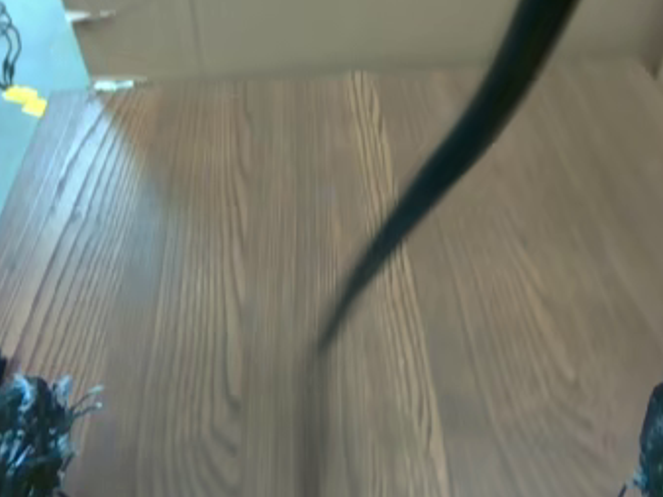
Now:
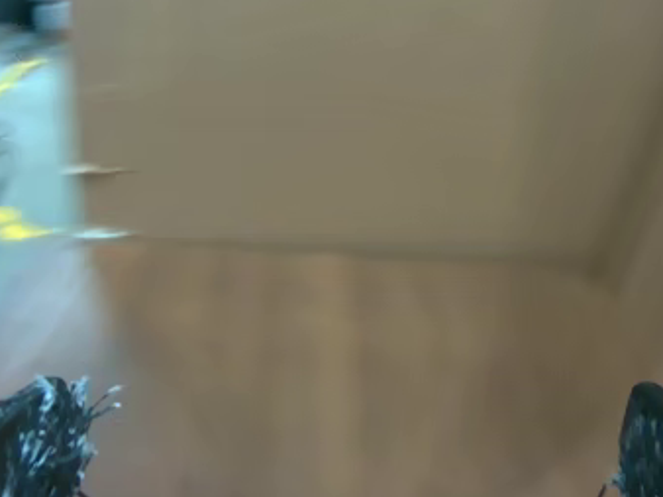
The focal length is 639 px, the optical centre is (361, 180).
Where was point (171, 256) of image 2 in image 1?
[190, 96]
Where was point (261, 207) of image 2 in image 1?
[275, 31]
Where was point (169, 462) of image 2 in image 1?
[225, 293]
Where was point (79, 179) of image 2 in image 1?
[73, 29]
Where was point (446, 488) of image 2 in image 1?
[506, 284]
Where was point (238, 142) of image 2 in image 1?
out of view
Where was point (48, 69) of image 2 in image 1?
out of view
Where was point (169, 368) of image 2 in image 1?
[209, 206]
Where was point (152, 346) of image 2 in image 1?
[187, 187]
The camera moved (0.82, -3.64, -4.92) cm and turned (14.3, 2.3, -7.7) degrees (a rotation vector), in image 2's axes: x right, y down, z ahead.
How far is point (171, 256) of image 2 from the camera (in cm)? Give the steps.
In image 1: (190, 96)
Lens distortion: small
Without the rotation = (190, 96) rotated by (-14.3, -2.3, 7.7) degrees = (165, 232)
Shift in y = 232 - 256 = -24 px
Pixels from centre = 232 - 180 = 52 px
Depth = (focal length * move down - pixels from centre * move ahead) / shift = (639 * (-3.64) - 52 * (-4.92)) / (-24) = (-2325.96 - (-255.84)) / (-24) = -2070.12 / (-24) = 86.3 cm
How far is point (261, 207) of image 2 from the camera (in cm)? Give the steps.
In image 1: (275, 31)
Lens distortion: small
Without the rotation = (275, 31) rotated by (-14.3, -2.3, 7.7) degrees = (261, 181)
Shift in y = 181 - 207 = -26 px
Pixels from centre = 181 - 180 = 1 px
Depth = (focal length * move down - pixels from centre * move ahead) / shift = (639 * (-3.64) - 1 * (-4.92)) / (-26) = (-2325.96 - (-4.92)) / (-26) = -2321.04 / (-26) = 89.3 cm
